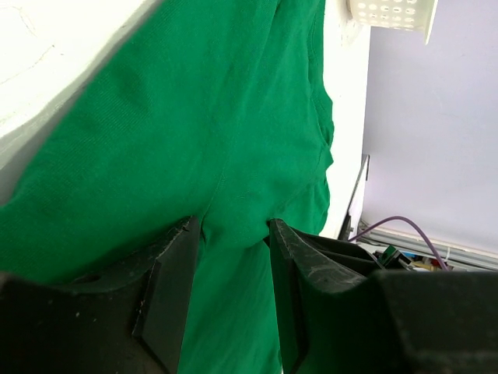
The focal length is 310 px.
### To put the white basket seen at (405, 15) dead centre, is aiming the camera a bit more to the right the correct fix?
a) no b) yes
b) yes

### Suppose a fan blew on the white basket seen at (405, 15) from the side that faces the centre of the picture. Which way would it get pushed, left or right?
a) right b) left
a) right

